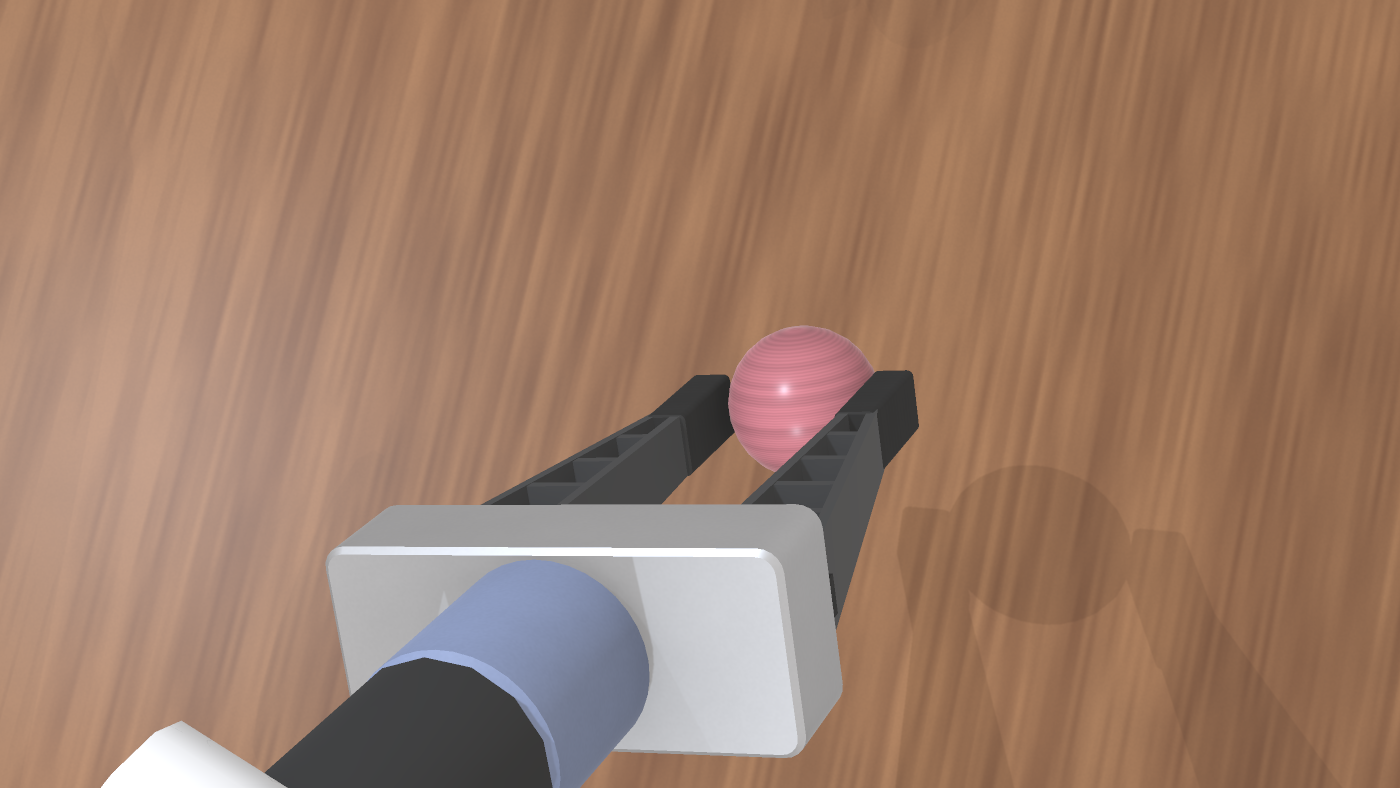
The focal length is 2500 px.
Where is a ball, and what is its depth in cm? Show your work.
Pixel: (792, 390)
Edges: (737, 437), (839, 335)
Apparent span = √((839 - 737)² + (437 - 335)²) = 144 px
Real span ≈ 3.5 cm
Depth = focal length × real span / apparent span = 2500 × 3.5 / 144 = 60.8 cm
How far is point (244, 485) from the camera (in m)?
0.726
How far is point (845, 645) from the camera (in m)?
0.716
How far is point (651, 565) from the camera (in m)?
0.466
